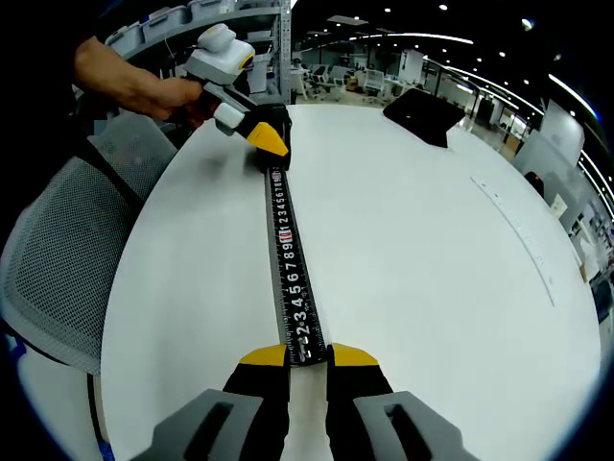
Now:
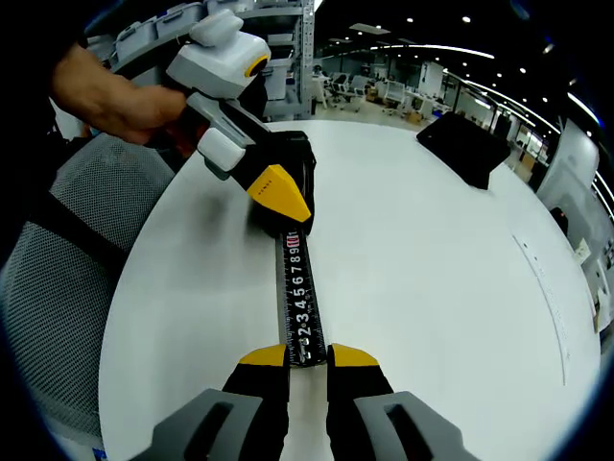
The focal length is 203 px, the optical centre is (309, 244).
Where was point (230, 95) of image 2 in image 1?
[229, 82]
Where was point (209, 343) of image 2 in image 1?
[216, 238]
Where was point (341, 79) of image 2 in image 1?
[320, 70]
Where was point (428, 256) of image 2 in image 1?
[383, 182]
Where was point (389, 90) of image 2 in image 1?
[368, 79]
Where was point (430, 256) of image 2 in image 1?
[385, 182]
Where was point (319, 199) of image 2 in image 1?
[297, 152]
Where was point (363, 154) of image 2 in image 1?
[333, 125]
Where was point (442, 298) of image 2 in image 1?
[397, 206]
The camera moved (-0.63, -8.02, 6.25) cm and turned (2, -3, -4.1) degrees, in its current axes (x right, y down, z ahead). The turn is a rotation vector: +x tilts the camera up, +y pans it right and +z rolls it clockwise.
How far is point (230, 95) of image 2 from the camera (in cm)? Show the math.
Match in image 1: (229, 82)
Lens distortion: too large to triangulate
Depth ≈ 15.8 cm
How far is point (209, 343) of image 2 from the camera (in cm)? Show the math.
Match in image 1: (216, 238)
Lens distortion: too large to triangulate
Depth ≈ 12.7 cm
